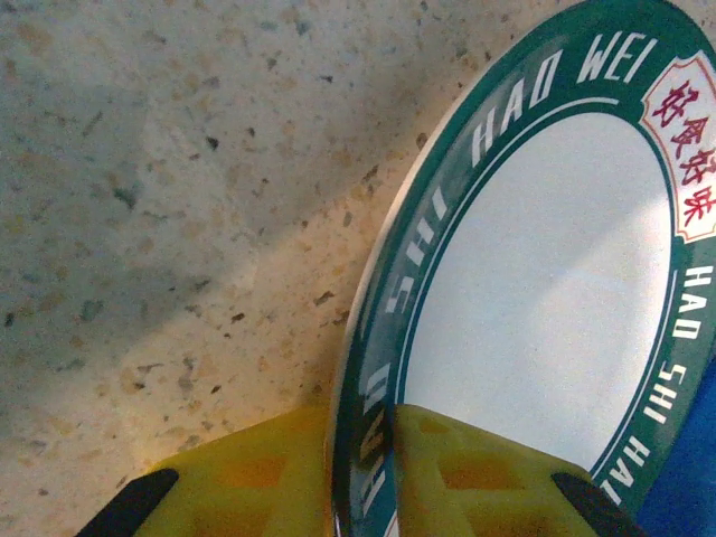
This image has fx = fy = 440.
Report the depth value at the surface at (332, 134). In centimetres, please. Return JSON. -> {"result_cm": 7.8}
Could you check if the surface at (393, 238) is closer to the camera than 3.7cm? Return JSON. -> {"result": false}
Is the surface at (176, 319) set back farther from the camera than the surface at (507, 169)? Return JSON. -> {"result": false}
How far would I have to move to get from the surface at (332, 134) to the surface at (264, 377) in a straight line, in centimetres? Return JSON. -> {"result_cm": 4.6}
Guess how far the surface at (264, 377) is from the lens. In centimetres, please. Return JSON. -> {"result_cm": 8.1}
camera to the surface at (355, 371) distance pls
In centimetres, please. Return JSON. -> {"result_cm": 7.3}
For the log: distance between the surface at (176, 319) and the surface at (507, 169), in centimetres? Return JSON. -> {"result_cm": 7.1}
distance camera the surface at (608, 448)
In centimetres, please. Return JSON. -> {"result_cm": 16.0}
